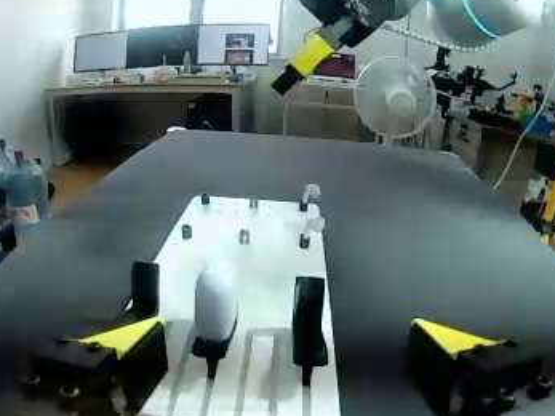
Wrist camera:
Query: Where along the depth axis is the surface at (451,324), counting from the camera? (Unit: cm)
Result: approx. 24.0 cm
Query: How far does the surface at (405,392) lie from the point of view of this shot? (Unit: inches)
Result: approx. 7.3 in
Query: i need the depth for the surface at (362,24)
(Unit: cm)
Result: approx. 31.1 cm
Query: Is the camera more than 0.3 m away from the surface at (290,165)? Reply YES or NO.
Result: YES
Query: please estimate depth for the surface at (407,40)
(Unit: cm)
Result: approx. 238.1 cm
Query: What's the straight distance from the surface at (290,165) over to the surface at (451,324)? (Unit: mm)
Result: approx. 393 mm
